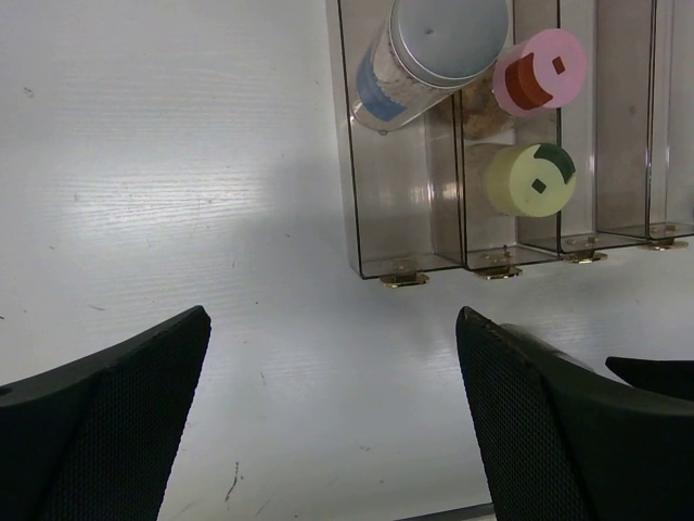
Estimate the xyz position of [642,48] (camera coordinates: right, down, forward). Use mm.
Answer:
(268, -196, 383)

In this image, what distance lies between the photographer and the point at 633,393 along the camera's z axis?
7.6 centimetres

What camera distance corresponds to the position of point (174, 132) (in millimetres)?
332

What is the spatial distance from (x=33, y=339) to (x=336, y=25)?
35.2cm

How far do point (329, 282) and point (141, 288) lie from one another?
0.508ft

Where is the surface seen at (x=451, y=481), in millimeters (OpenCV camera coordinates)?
(105, 217, 424)

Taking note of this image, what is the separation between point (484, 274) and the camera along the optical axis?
35.3 centimetres

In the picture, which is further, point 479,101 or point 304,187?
point 304,187

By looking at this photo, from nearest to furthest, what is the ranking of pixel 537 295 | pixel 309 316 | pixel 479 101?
pixel 479 101, pixel 309 316, pixel 537 295

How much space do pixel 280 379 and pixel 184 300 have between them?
10.8cm

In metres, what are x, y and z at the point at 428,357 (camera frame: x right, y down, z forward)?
(0.076, 0.087, 0.398)

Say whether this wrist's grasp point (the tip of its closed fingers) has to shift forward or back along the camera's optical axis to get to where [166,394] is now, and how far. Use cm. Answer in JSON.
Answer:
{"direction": "back", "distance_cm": 3.5}

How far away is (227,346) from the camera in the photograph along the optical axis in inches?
14.43

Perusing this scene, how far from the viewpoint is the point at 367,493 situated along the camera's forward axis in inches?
16.18

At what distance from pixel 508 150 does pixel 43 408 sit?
0.286 m

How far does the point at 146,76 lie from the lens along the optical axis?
32.3cm

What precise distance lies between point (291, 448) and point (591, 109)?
41.5cm

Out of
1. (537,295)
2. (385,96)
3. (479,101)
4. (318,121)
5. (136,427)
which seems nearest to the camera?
(136,427)

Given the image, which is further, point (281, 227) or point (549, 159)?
point (281, 227)

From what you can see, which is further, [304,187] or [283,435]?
[283,435]

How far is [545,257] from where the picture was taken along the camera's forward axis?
0.334 meters

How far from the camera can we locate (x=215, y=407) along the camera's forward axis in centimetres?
37.4

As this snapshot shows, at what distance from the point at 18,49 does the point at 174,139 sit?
12.1 centimetres

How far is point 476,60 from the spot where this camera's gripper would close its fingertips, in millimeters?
149

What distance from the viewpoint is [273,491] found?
1.297ft

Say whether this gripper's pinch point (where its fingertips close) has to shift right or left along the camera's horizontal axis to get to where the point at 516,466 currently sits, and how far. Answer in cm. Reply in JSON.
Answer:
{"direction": "right", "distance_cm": 4.4}

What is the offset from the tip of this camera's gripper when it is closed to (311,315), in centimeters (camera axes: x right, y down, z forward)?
(-2.5, 2.8, 22.5)
